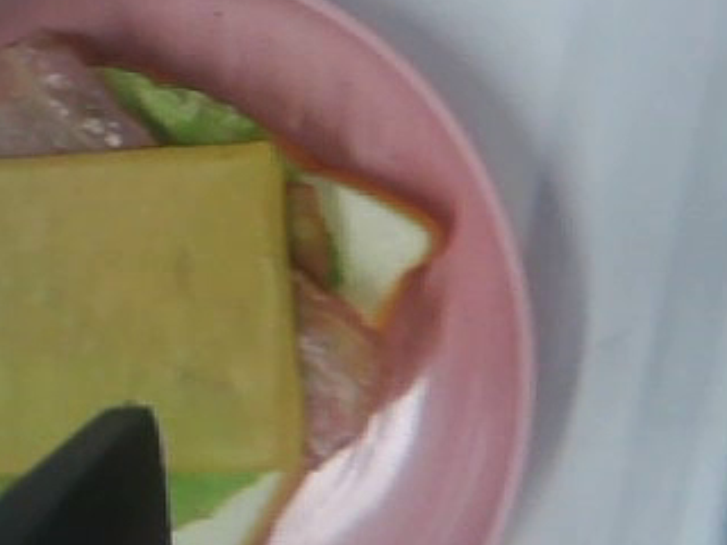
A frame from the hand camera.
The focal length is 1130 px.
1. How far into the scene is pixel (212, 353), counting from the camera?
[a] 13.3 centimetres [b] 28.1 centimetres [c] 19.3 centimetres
b
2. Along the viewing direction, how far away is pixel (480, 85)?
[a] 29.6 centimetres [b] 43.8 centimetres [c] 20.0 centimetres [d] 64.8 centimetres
a
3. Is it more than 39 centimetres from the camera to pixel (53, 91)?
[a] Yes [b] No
b
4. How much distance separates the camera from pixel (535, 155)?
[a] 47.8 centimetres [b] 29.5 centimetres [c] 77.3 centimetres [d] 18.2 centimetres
b
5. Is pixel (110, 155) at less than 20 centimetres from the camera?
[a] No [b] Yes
a
